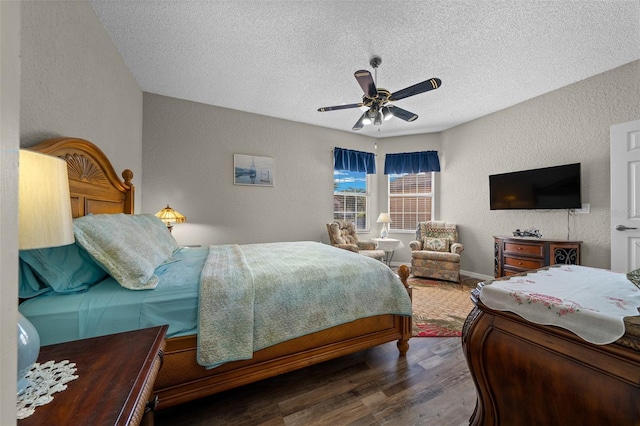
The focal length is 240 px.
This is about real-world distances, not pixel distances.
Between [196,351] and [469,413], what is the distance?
1.58 metres

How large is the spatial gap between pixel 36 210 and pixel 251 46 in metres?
2.35

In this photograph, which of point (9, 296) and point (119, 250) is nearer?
point (9, 296)

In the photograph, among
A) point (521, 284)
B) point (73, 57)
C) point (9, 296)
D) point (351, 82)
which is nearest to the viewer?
point (9, 296)

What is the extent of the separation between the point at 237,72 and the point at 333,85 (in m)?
1.18

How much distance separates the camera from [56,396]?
1.94 feet

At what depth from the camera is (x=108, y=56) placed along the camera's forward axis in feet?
7.41

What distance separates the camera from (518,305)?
88 centimetres

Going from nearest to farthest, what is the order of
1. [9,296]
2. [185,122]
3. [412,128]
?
[9,296] < [185,122] < [412,128]

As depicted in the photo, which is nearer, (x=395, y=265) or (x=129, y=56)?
(x=129, y=56)

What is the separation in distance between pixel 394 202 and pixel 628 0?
146 inches

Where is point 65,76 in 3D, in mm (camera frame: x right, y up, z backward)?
(-1762, 945, -1636)

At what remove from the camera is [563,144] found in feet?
10.6

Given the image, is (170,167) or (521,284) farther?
(170,167)

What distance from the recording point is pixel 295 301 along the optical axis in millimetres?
1481

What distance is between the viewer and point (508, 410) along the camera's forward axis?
3.08 feet

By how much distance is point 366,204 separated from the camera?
17.0 feet

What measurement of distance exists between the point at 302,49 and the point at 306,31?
24 centimetres

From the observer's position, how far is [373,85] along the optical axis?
2.18 metres

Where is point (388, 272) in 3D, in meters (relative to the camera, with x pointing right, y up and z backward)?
(0.54, -0.47, -1.86)

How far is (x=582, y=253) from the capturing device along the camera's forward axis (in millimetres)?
3045

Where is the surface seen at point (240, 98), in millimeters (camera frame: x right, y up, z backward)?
(-1157, 1666, -3438)

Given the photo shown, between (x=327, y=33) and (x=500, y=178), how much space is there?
11.1 ft
